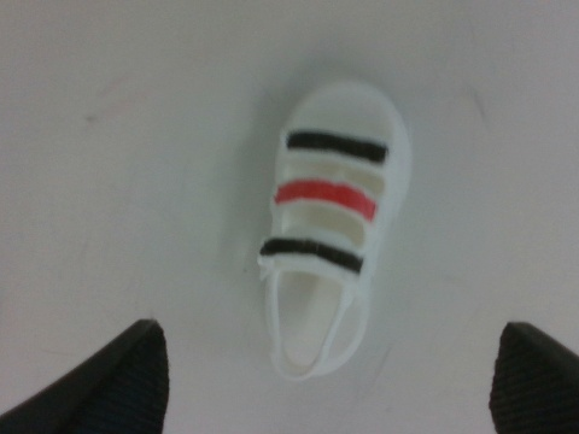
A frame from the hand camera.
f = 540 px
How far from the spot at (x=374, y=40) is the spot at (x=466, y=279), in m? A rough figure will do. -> The segment joining the spot at (x=466, y=279) and the spot at (x=374, y=40) has a length of 0.11 m.
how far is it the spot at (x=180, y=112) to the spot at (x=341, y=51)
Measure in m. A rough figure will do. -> In the real scene, the spot at (x=180, y=112) and the spot at (x=341, y=51) are separated by 0.08 m, point to point.
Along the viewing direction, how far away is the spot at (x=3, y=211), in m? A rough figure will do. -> Looking through the camera, the spot at (x=3, y=211) is about 0.29 m away.
